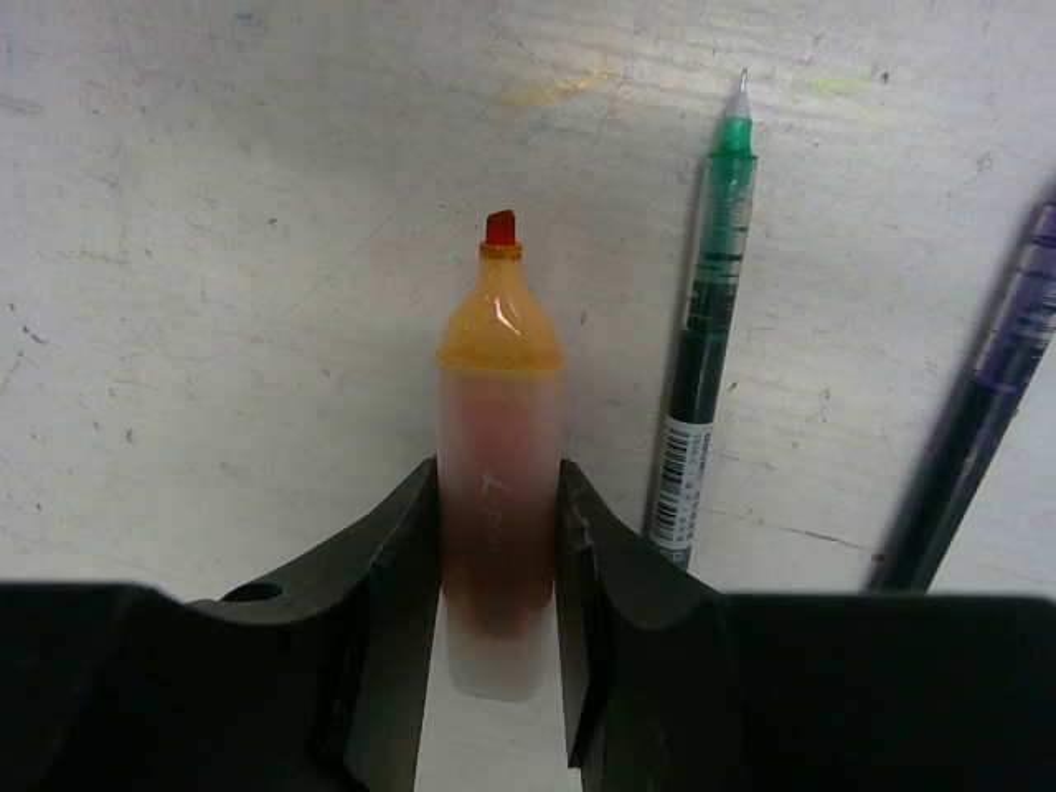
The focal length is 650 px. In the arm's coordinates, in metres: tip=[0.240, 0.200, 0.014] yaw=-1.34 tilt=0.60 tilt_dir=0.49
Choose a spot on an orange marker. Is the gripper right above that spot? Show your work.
Orange marker: at (497, 380)
Spot straight below the gripper: (501, 477)
Offset right in the image: about 0.004 m
Offset up in the image: about 0.030 m
Image right, in the arm's axes = (cos(yaw), sin(yaw)) = (cos(-1.34), sin(-1.34)) = (0.229, -0.973)
Image up, in the arm's axes = (-sin(yaw), cos(yaw)) = (0.973, 0.229)
Move = offset right * image right + offset up * image up = 0.004 * (0.229, -0.973) + 0.030 * (0.973, 0.229) = (0.030, 0.003) m
Goal = tip + move = (0.240, 0.200) + (0.030, 0.003) = (0.270, 0.203) m
Length of the move = sqrt(0.030^2 + 0.003^2) = 0.030 m
Lined up (within 0.02 m)? 0.030 >= 0.02, so no
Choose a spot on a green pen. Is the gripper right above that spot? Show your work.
Green pen: at (707, 330)
Spot straight below the gripper: (501, 477)
Offset right in the image: about 0.042 m
Offset up in the image: about 0.037 m
Image right, in the arm's axes = (cos(yaw), sin(yaw)) = (cos(-1.34), sin(-1.34)) = (0.229, -0.973)
Image up, in the arm's axes = (-sin(yaw), cos(yaw)) = (0.973, 0.229)
Move = offset right * image right + offset up * image up = 0.042 * (0.229, -0.973) + 0.037 * (0.973, 0.229) = (0.046, -0.032) m
Goal = tip + move = (0.240, 0.200) + (0.046, -0.032) = (0.286, 0.168) m
Length of the move = sqrt(0.046^2 + (-0.032)^2) = 0.056 m
Lined up (within 0.02 m)? 0.056 >= 0.02, so no
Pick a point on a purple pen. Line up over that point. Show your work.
Purple pen: at (992, 380)
Spot straight below the gripper: (501, 477)
Offset right in the image: about 0.096 m
Offset up in the image: about 0.030 m
Image right, in the arm's axes = (cos(yaw), sin(yaw)) = (cos(-1.34), sin(-1.34)) = (0.229, -0.973)
Image up, in the arm's axes = (-sin(yaw), cos(yaw)) = (0.973, 0.229)
Move = offset right * image right + offset up * image up = 0.096 * (0.229, -0.973) + 0.030 * (0.973, 0.229) = (0.051, -0.087) m
Goal = tip + move = (0.240, 0.200) + (0.051, -0.087) = (0.291, 0.113) m
Length of the move = sqrt(0.051^2 + (-0.087)^2) = 0.101 m
Lined up before the move (within 0.02 m)? 0.101 >= 0.02, so no
